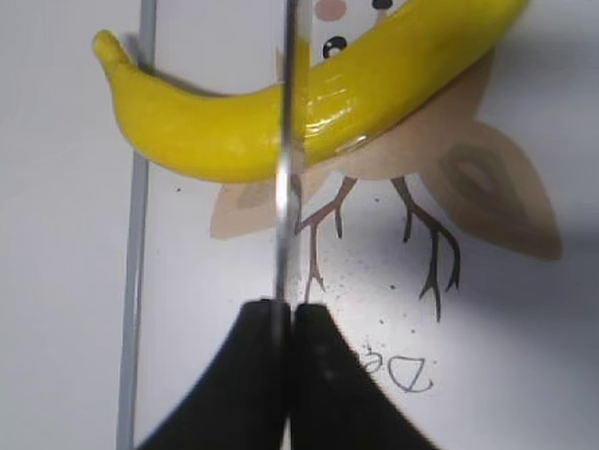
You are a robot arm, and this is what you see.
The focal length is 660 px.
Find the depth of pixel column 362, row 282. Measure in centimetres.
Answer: around 26.9 cm
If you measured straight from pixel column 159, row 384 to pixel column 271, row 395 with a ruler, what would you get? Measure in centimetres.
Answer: around 20.8 cm
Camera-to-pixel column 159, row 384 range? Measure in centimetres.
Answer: around 28.9 cm
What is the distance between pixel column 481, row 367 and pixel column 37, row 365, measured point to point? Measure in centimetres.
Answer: around 19.7 cm
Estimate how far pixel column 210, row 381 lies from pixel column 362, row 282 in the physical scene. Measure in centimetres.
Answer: around 18.2 cm
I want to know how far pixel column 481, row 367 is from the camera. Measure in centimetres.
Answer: around 26.0 cm
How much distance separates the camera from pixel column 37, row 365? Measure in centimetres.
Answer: around 30.9 cm
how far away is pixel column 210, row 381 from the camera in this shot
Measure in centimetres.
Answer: around 9.0 cm
